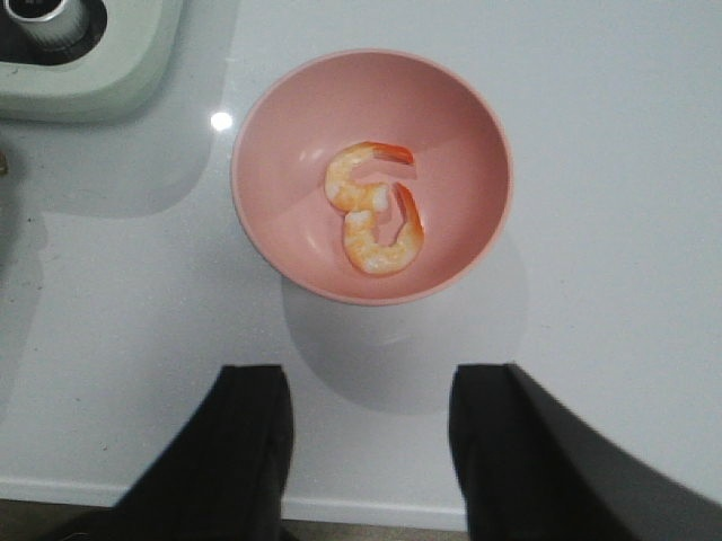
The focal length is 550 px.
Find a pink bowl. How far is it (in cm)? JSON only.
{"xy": [346, 98], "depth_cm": 30.4}
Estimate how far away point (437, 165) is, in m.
0.312
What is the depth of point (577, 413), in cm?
28.8
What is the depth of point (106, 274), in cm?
30.9
